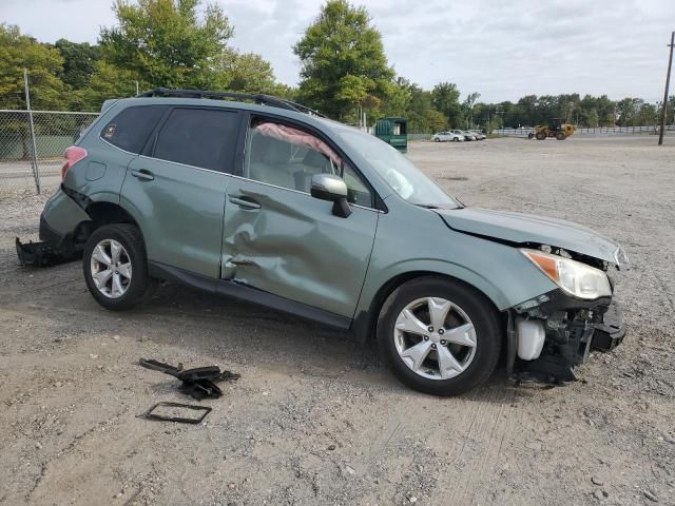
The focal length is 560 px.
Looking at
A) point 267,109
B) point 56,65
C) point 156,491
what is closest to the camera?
point 156,491

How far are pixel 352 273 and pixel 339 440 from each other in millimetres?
1109

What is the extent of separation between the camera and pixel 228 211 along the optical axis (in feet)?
13.6

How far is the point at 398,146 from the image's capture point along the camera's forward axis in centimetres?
3256

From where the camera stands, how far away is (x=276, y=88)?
148ft

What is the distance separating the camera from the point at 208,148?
14.5 ft

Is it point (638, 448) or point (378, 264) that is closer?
point (638, 448)

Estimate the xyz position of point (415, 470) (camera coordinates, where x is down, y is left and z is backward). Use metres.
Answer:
(1.09, -0.39, -2.80)

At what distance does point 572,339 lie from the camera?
3.34 meters

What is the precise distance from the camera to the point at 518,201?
1255 cm

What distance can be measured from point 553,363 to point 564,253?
2.28ft

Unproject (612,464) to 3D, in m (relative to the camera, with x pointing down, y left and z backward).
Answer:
(1.09, -1.42, -2.88)

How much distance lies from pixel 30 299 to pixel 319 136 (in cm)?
327

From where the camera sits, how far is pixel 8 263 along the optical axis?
661cm

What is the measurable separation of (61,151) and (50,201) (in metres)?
17.6

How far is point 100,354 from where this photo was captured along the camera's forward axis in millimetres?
4051

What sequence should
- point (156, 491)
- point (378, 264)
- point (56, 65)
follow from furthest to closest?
point (56, 65)
point (378, 264)
point (156, 491)

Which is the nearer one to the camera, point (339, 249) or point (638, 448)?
point (638, 448)

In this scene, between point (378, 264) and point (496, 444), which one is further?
point (378, 264)

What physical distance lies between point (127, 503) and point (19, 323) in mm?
2832

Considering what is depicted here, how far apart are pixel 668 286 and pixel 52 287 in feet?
21.2

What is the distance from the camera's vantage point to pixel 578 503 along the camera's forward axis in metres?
2.58

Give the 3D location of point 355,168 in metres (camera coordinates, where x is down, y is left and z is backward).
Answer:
(-0.59, -0.13, -3.88)
